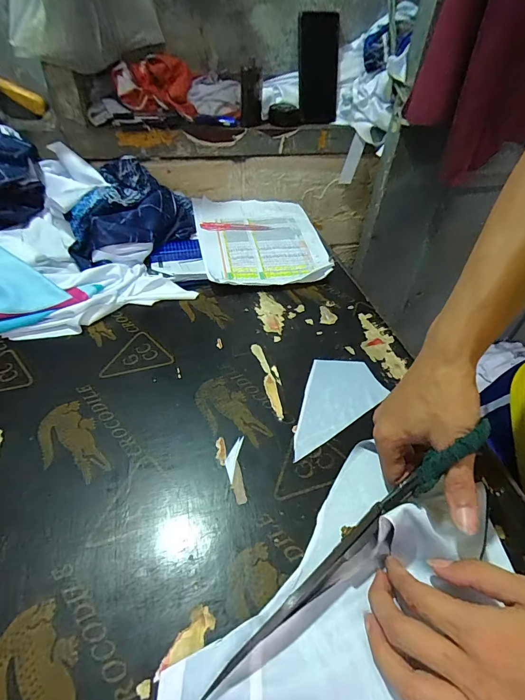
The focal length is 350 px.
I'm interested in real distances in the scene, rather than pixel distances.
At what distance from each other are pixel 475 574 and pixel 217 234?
0.60 metres

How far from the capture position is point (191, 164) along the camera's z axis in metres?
0.68

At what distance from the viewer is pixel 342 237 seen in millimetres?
887

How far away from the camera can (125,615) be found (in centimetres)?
27.2

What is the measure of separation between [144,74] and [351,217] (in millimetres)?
507

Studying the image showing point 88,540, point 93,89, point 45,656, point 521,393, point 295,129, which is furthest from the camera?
point 295,129

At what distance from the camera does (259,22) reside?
619 millimetres

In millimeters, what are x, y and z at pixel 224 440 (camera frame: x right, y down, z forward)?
(-41, 98, 382)

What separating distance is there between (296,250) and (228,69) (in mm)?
365

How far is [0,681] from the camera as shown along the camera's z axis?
0.790ft

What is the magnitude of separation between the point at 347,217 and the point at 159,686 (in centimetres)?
86.4

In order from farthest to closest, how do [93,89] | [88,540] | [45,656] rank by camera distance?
1. [93,89]
2. [88,540]
3. [45,656]

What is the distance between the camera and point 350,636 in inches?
10.49

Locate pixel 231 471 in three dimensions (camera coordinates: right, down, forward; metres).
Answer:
(-0.031, 0.122, 0.357)

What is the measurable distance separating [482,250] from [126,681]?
16.34 inches

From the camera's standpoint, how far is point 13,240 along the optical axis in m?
0.50

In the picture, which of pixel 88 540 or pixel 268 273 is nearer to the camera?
pixel 88 540

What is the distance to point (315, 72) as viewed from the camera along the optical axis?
686mm

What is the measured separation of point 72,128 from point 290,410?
56.8 centimetres

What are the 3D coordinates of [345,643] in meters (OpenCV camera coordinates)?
(0.062, 0.218, 0.264)

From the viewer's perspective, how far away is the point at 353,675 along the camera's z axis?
0.25 metres

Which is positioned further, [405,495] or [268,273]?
[268,273]

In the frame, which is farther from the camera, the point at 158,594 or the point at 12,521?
the point at 12,521
